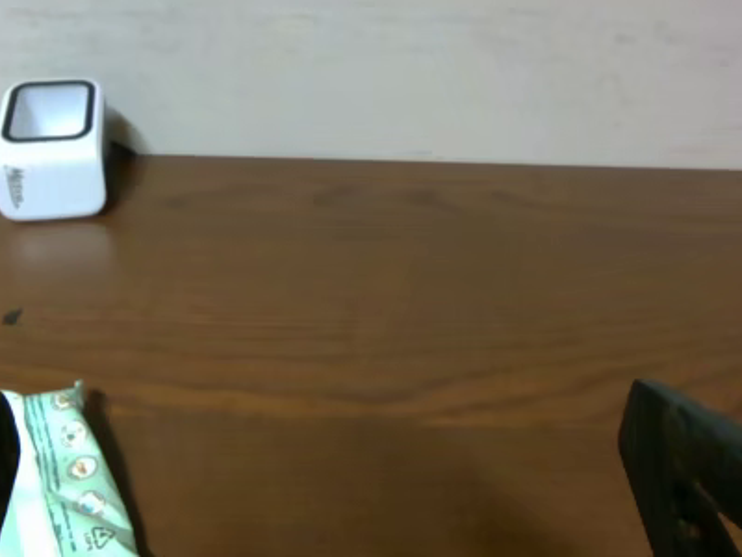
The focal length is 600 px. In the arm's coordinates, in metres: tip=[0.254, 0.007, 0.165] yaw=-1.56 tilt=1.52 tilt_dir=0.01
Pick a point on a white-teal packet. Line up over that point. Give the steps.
White-teal packet: pixel (63, 465)
Spot straight below the gripper: below the image
Error right in the image: about -0.108 m
Error up in the image: about 0.113 m
Image right, in the arm's axes = (cos(yaw), sin(yaw)) = (cos(-1.56), sin(-1.56)) = (0.011, -1.000)
Image up, in the arm's axes = (-sin(yaw), cos(yaw)) = (1.000, 0.011)
Move = error right * image right + error up * image up = -0.108 * (0.011, -1.000) + 0.113 * (1.000, 0.011) = (0.112, 0.109) m
New position = tip + move = (0.254, 0.007) + (0.112, 0.109) = (0.366, 0.116) m
Length of the move = sqrt(0.112^2 + 0.109^2) = 0.156 m
Lined up already (within 0.02 m)? 0.156 >= 0.02, so no
